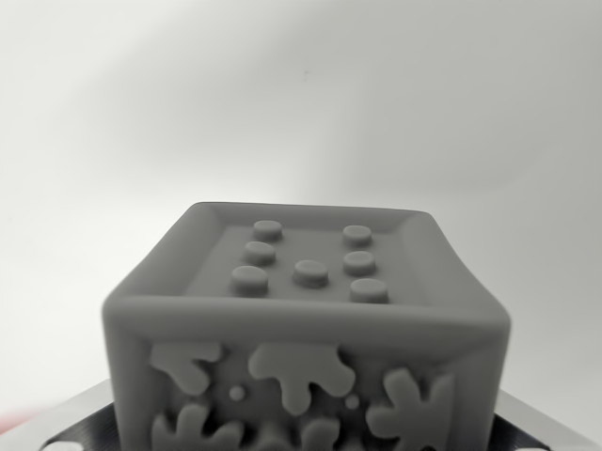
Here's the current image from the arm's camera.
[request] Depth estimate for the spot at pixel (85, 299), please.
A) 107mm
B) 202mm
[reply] B)
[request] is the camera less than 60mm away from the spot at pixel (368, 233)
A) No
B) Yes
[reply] A)
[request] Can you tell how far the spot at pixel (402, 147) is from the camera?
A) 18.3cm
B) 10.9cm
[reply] A)
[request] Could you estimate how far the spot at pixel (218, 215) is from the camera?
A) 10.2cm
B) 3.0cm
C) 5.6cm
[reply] A)
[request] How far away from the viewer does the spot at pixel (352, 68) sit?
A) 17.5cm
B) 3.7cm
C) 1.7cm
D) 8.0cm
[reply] A)
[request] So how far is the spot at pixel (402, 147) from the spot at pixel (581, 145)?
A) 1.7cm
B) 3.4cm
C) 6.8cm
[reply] C)
